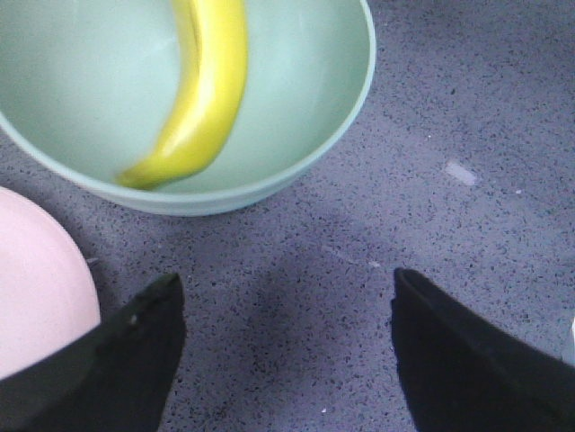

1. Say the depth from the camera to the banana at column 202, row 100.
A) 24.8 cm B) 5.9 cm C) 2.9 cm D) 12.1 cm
A
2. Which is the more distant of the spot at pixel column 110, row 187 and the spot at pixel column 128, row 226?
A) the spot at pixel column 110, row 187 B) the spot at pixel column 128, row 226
B
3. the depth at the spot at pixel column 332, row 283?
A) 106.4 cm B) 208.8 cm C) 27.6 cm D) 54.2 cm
C
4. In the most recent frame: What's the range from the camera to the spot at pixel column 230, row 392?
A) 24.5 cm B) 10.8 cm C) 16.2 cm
A
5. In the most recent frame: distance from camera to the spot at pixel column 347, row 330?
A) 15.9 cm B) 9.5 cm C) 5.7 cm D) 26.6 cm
D
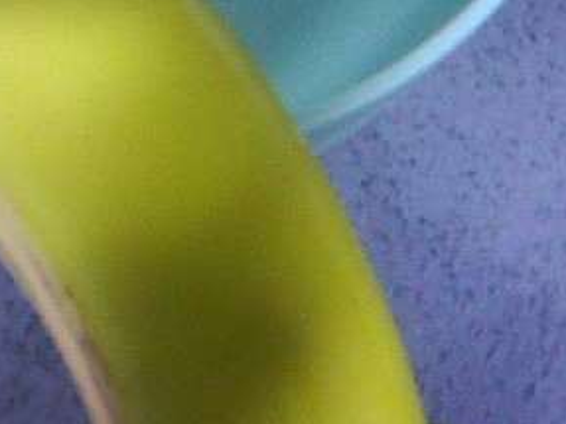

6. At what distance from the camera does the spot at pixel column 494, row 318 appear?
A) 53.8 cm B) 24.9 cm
B
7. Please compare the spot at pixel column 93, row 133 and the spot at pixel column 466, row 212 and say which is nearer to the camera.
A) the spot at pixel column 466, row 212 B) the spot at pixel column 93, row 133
B
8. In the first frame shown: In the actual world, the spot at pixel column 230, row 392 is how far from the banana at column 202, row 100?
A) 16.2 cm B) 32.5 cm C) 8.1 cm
A
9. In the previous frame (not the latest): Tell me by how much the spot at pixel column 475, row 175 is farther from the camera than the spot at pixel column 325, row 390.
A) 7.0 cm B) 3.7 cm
A
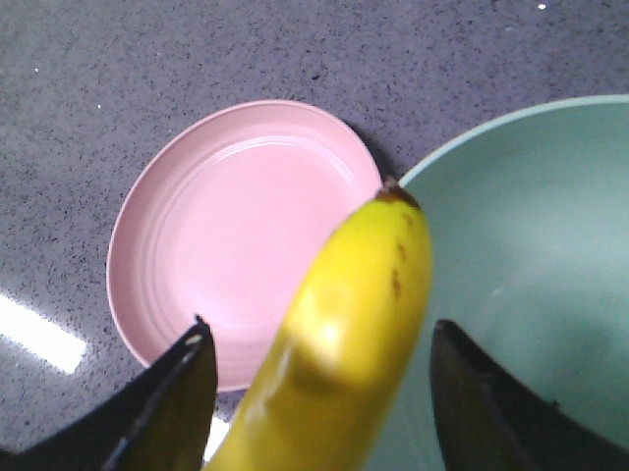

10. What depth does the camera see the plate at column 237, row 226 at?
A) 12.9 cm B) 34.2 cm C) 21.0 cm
B
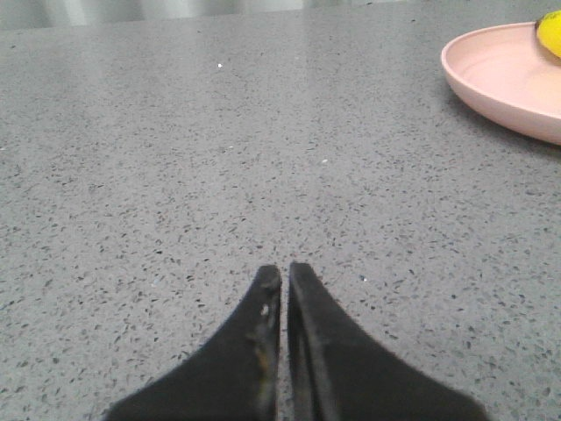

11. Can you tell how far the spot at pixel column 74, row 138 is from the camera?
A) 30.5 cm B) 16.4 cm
A
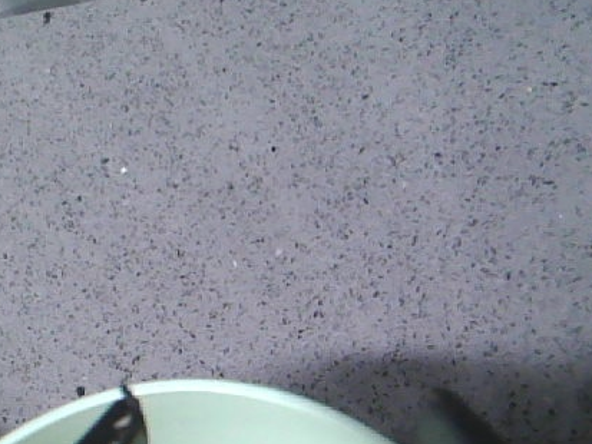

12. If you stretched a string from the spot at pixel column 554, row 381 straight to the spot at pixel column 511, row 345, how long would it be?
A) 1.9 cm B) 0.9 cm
A
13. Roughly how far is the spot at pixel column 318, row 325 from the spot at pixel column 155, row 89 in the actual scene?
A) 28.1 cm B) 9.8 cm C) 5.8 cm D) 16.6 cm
D
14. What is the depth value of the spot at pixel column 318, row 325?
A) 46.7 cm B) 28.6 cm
B
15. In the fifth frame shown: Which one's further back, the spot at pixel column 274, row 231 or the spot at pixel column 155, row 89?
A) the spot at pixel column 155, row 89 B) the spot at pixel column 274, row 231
A
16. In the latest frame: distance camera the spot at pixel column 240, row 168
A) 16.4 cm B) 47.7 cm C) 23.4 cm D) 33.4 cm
D
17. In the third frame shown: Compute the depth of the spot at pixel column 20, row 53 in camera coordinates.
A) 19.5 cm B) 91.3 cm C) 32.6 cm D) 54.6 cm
D
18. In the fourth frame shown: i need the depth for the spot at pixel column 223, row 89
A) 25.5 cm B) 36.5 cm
B
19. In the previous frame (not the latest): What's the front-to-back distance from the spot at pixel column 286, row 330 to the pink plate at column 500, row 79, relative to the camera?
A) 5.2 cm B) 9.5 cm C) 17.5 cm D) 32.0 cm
C
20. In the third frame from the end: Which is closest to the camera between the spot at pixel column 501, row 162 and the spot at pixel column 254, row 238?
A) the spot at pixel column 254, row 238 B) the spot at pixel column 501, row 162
B
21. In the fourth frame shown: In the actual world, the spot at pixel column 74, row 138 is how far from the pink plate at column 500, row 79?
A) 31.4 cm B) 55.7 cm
A
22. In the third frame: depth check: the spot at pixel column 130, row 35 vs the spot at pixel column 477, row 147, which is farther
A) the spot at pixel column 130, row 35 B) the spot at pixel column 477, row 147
A
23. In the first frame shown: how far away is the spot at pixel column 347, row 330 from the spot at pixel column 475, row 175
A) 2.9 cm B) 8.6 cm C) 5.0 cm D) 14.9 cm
D
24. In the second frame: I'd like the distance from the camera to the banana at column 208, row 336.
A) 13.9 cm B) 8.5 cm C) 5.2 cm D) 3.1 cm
B
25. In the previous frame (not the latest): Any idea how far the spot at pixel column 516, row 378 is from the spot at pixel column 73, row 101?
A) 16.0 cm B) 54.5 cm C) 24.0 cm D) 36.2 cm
D
